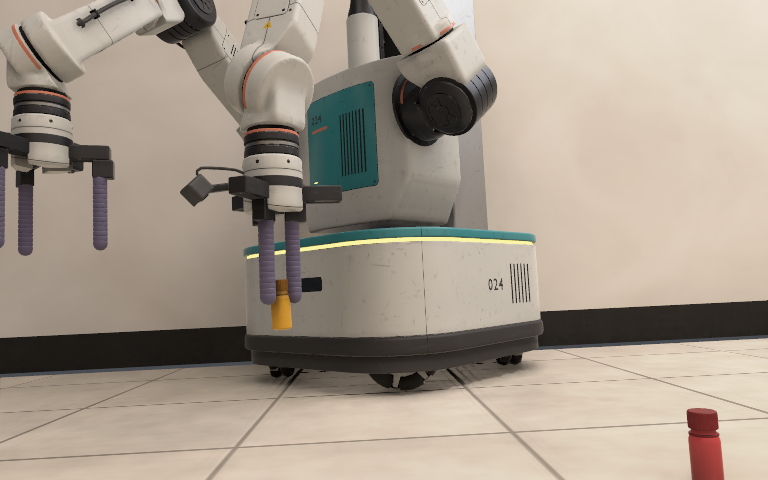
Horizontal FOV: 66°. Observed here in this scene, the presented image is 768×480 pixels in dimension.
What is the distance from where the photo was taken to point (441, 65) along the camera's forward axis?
94.3cm

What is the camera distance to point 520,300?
1.09 m

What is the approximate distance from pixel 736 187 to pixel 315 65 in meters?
1.17

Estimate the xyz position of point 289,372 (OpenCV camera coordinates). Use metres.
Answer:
(-0.183, 0.257, 1.147)

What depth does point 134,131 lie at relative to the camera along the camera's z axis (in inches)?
60.99

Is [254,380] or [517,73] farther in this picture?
[517,73]

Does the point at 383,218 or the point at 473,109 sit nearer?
the point at 473,109

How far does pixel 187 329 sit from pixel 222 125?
0.54 m

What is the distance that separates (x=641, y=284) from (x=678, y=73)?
0.58 meters

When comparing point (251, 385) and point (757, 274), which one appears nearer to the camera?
point (251, 385)

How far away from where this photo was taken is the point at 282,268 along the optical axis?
105.0 centimetres

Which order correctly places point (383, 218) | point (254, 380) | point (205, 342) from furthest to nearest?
point (205, 342) > point (254, 380) > point (383, 218)

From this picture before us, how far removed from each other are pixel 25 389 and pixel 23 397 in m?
0.12

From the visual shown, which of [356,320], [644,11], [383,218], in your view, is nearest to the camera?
[356,320]

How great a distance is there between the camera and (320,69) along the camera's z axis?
1578 mm

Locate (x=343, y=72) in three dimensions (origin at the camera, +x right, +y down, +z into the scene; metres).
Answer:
(-0.077, -0.317, 1.119)

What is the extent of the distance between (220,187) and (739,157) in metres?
1.48

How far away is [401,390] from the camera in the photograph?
0.95m

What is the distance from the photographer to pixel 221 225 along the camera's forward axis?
153.3cm

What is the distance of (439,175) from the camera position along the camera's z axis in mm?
1098

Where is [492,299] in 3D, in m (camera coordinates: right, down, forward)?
(0.188, 0.103, 1.021)

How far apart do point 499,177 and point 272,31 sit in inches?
38.65

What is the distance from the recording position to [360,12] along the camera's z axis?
118.2 cm
